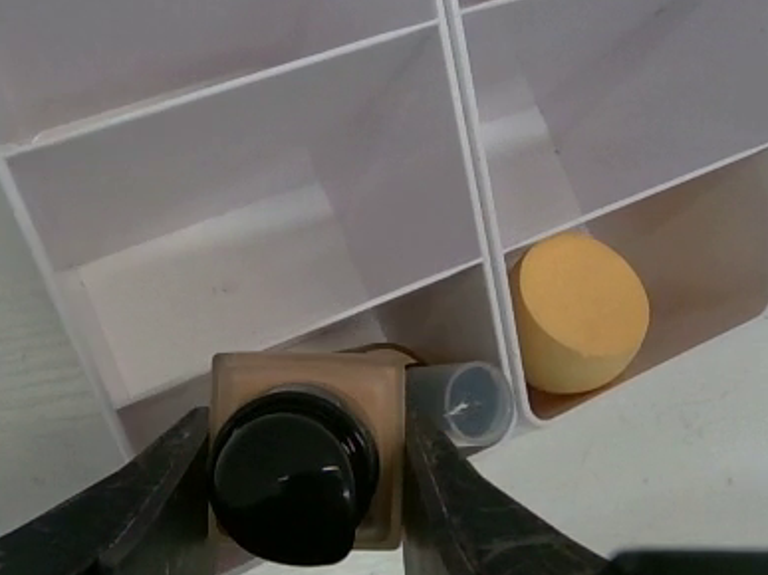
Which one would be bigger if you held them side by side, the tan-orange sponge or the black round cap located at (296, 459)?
The tan-orange sponge.
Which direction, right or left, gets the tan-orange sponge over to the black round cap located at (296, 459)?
Left.
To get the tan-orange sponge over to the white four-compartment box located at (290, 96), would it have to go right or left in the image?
Left.
